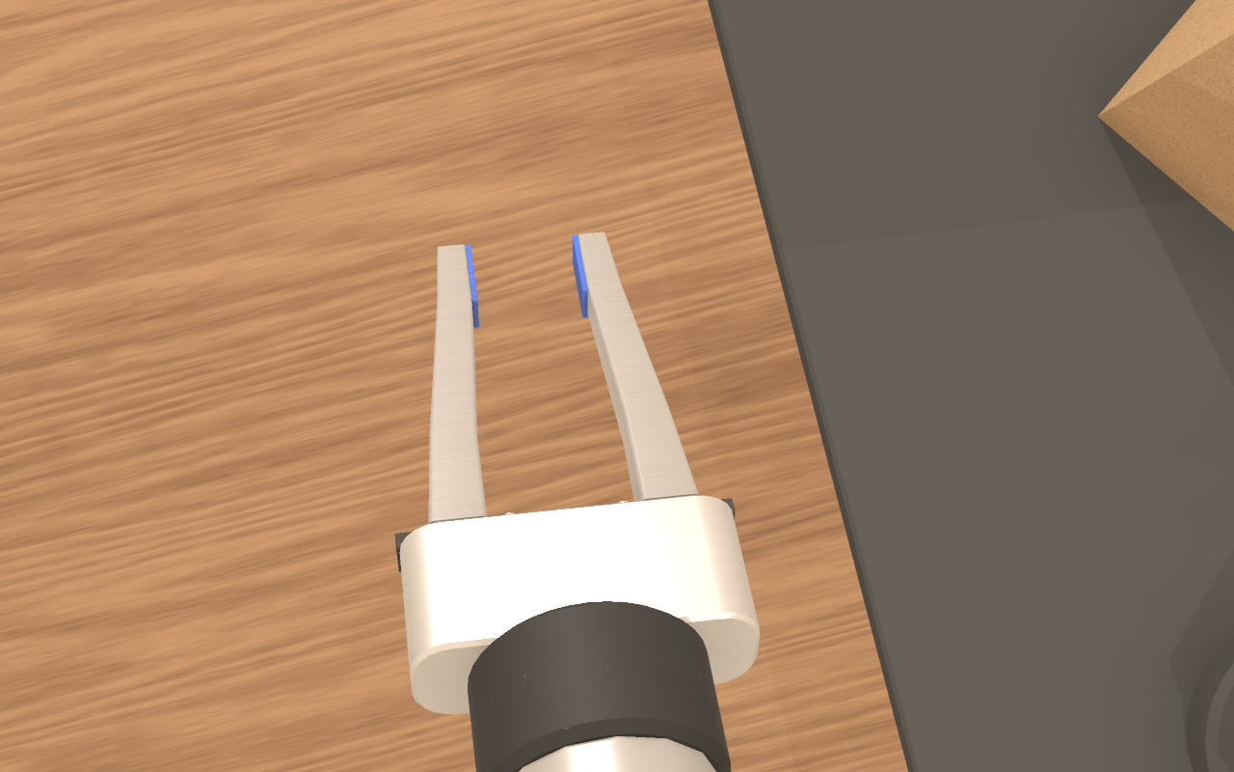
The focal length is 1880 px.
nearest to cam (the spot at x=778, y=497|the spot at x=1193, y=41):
The spot at x=1193, y=41
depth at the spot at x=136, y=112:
1521 mm
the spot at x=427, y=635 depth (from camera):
527 mm
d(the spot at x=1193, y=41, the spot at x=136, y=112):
1002 mm
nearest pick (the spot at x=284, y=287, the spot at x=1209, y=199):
The spot at x=1209, y=199
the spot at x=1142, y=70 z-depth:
811 mm
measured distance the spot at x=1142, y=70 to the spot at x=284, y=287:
866 mm
